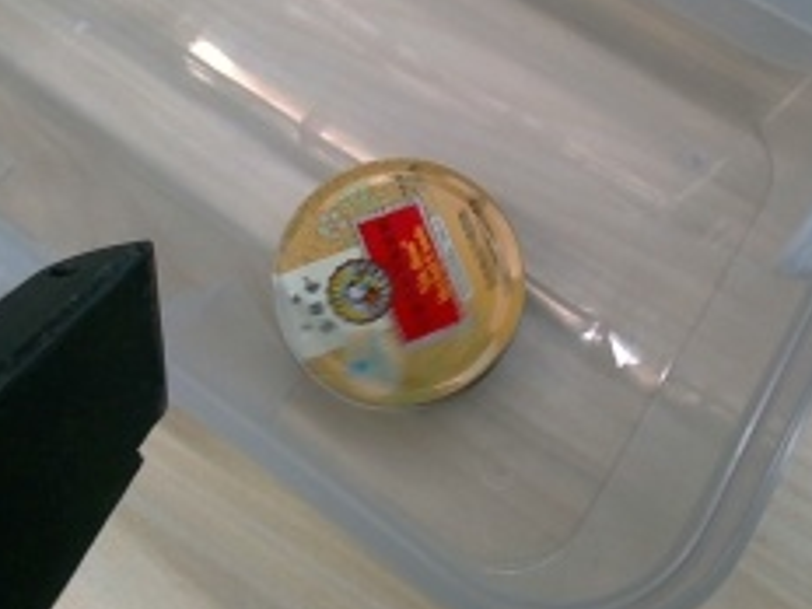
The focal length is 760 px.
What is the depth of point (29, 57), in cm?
27.0
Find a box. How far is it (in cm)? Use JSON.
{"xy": [638, 1], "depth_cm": 28.7}
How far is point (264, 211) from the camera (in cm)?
25.0
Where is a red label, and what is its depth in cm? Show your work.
Position in the image: (397, 232)
Opposite edges: (388, 215), (436, 331)
Size in pixels = sqrt((436 - 388)^2 + (331 - 215)^2) = 126 px
Actual size ≈ 3.5 cm
Depth = focal length * actual size / size in pixels = 760 * 3.5 / 126 = 21.1 cm
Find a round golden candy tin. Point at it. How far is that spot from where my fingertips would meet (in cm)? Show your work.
Where the fingertips would meet: pixel (503, 257), depth ≈ 11.2 cm
Round golden candy tin: pixel (400, 281), depth ≈ 20.8 cm
Ahead = object depth - fingertip depth = 20.8 - 11.2 = 9.6 cm
Right of the fingertips ≈ -2.0 cm
Down from the fingertips ≈ 1.2 cm
Total distance = sqrt(ahead^2 + right^2 + down^2) = sqrt(9.6^2 + (-2.0)^2 + 1.2^2) = 9.9 cm
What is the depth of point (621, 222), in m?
0.252
